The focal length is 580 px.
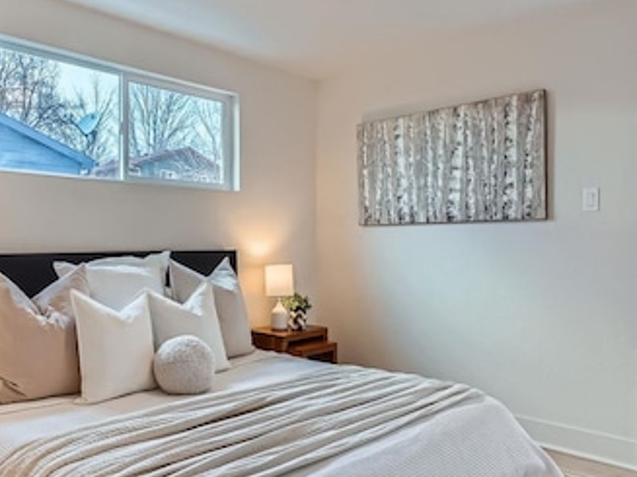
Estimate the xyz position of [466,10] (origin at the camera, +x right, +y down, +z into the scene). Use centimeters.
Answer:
(81, -127, 333)

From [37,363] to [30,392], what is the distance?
0.37ft

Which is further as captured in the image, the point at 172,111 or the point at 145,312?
the point at 172,111

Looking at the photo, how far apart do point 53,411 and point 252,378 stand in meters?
0.88

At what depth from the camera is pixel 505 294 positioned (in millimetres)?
3620

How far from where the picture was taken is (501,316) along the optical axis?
11.9ft

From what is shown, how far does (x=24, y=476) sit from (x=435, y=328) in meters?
2.84

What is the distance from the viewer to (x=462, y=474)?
6.52ft

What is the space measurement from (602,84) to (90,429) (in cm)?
305

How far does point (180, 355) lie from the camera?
2.37 m

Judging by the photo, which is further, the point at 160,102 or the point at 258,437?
the point at 160,102

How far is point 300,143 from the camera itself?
446 centimetres

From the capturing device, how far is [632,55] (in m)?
3.17

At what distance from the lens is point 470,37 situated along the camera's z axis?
3734 millimetres

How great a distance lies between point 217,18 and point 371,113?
1395mm

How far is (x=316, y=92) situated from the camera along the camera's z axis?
181 inches

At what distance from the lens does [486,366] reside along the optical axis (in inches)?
145

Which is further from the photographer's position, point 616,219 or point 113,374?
point 616,219

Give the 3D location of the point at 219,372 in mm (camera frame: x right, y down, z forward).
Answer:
(-483, 644, 2753)

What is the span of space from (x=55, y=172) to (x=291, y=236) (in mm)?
1820

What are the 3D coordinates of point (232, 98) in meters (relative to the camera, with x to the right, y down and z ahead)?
(-0.61, -0.97, 4.00)

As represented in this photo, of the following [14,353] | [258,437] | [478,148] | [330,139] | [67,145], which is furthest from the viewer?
[330,139]

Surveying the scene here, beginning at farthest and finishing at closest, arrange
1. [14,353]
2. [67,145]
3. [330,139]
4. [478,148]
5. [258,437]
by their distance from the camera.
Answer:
[330,139] > [478,148] > [67,145] > [14,353] > [258,437]
